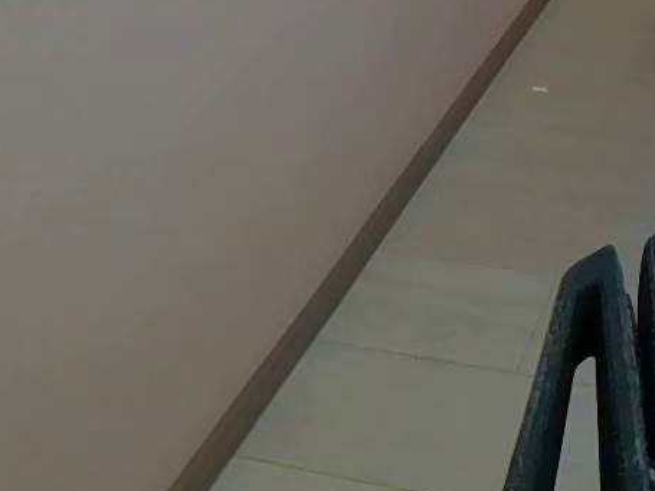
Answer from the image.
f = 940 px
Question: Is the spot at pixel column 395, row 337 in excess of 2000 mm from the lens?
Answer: no

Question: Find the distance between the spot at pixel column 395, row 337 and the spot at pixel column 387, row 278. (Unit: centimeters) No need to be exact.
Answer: Around 11 cm, point to point.

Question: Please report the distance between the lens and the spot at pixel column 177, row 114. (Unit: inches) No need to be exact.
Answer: Somewhere near 34 in.

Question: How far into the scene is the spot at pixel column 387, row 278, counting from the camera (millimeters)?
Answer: Somewhere near 1208 mm.

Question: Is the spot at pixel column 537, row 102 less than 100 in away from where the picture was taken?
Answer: yes

